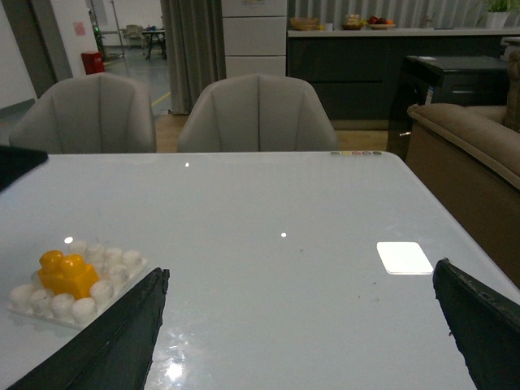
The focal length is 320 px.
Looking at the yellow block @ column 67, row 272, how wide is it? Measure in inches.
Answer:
Close to 1.9in.
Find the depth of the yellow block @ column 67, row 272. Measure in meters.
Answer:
The yellow block @ column 67, row 272 sits about 0.403m away.
